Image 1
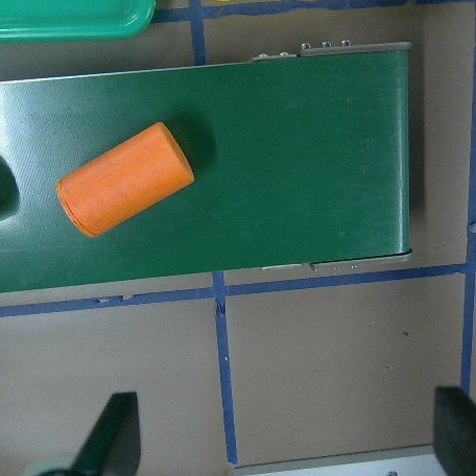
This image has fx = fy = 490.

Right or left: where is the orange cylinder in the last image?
left
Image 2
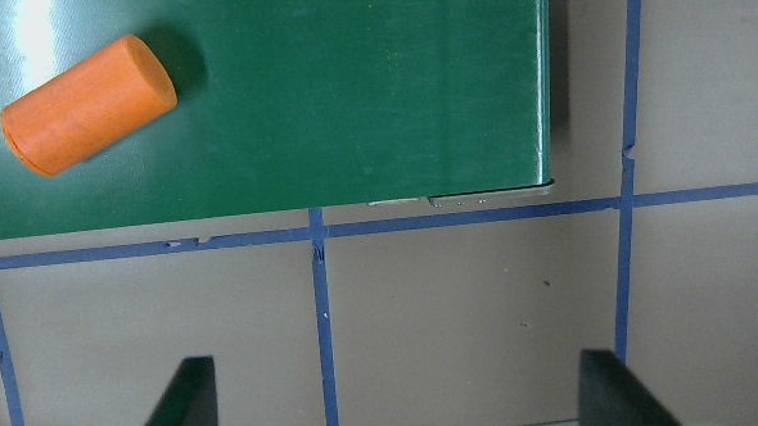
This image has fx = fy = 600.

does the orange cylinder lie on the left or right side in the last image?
left
